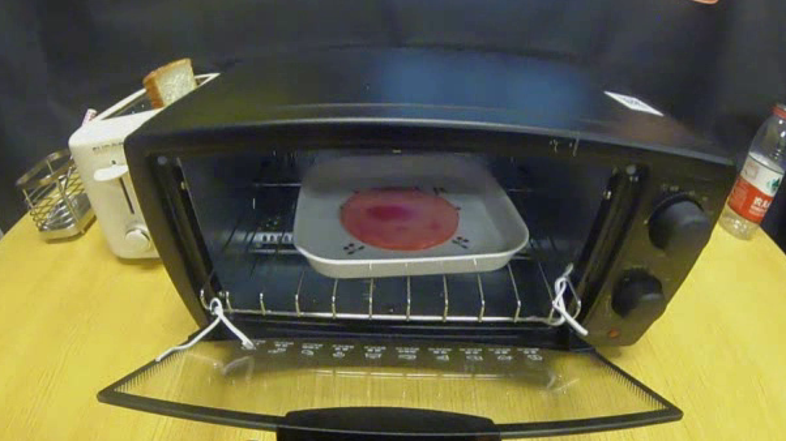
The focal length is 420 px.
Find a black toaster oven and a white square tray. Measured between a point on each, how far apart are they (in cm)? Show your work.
Black toaster oven: pixel (439, 115), depth ≈ 15.6 cm
White square tray: pixel (336, 252), depth ≈ 26.3 cm
Difference across the image ≈ 7.5 cm
Depth difference = 26.3 − 15.6 = 10.7 cm
Distance = √(difference across the image² + depth difference²) = √(7.5² + 10.7²) = 13.1 cm
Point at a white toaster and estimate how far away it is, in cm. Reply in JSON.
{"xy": [112, 185], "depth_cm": 26.8}
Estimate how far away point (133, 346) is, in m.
0.269
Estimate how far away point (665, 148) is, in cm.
14.9
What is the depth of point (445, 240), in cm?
27.6
